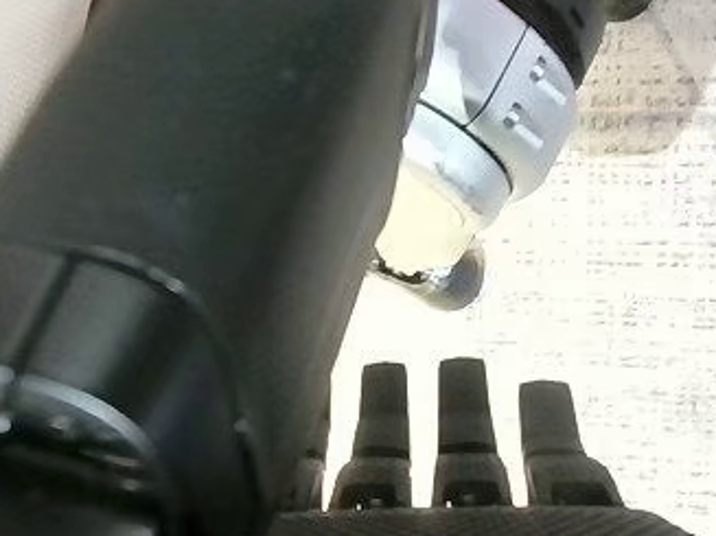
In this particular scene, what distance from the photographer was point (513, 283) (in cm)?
56.9

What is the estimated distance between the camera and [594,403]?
1.788ft

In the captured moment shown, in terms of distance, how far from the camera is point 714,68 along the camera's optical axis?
568 mm

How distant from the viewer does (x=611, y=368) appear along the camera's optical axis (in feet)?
1.79

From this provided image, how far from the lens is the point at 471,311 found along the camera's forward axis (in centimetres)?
57.2

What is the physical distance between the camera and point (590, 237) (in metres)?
0.56

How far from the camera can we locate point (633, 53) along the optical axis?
0.58 meters

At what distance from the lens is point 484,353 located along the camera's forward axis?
22.20 inches

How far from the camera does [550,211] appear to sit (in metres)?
0.57

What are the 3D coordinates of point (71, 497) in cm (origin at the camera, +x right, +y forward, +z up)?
(-2.4, 5.3, -1.9)
